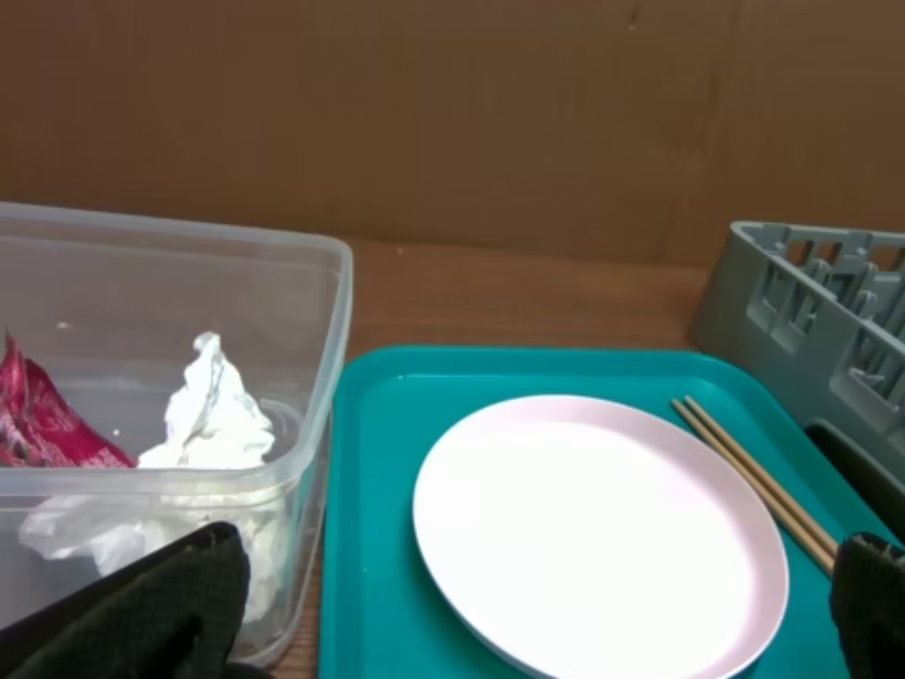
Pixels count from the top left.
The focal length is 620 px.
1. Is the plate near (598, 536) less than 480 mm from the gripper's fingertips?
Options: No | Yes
Yes
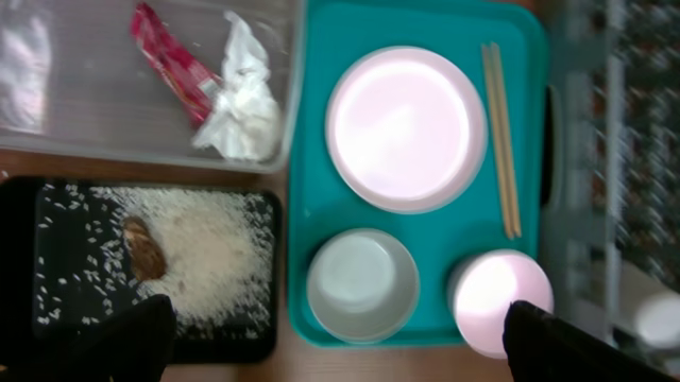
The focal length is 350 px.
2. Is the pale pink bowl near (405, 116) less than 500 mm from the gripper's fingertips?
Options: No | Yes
Yes
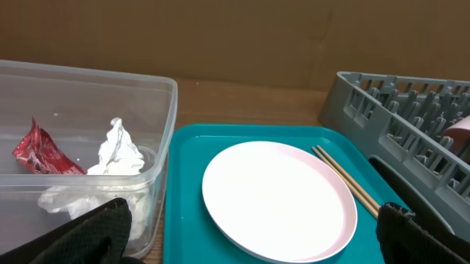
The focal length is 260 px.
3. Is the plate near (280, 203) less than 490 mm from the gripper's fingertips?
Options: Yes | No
Yes
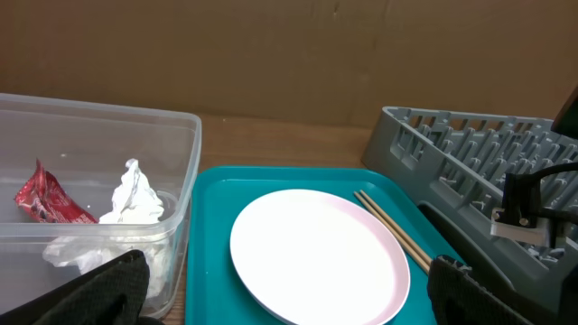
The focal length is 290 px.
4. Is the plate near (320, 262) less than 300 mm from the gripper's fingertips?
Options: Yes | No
Yes
